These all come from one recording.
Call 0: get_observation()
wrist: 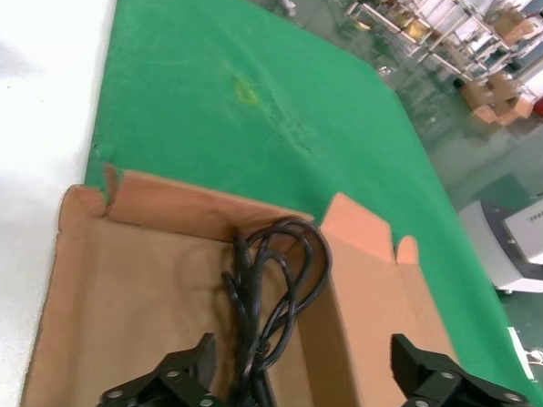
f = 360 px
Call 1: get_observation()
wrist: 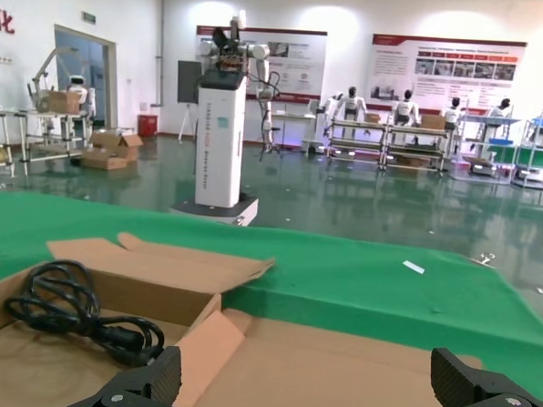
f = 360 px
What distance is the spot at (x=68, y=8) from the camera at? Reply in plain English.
Looking through the camera, the spot at (x=68, y=8) is about 5.34 meters away.
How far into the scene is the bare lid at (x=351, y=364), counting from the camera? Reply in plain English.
Seen from the camera, the bare lid at (x=351, y=364) lies at a depth of 0.40 meters.
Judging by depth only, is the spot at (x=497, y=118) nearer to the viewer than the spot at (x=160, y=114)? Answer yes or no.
Yes.
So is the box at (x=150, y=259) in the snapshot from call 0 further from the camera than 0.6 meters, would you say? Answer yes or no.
No.
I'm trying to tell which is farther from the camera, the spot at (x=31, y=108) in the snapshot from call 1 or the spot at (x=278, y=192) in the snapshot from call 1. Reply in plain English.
As for the spot at (x=31, y=108) in the snapshot from call 1 and the spot at (x=278, y=192) in the snapshot from call 1, the farther away is the spot at (x=31, y=108) in the snapshot from call 1.
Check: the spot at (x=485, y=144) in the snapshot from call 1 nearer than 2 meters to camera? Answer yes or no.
No.
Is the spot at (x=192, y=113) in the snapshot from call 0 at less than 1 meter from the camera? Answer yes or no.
Yes.
